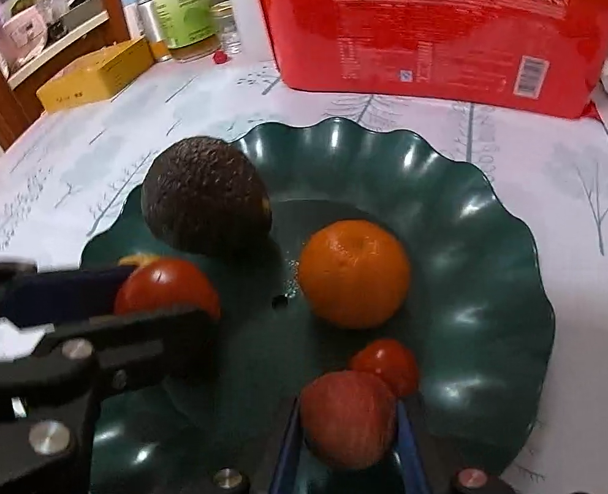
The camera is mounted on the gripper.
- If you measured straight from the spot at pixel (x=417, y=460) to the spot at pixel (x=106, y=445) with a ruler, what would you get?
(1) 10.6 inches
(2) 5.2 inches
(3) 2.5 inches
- (2)
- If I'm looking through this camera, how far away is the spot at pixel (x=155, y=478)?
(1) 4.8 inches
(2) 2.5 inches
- (1)
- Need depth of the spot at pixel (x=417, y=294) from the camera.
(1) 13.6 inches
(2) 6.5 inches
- (2)
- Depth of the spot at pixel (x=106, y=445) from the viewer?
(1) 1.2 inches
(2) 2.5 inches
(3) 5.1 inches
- (3)
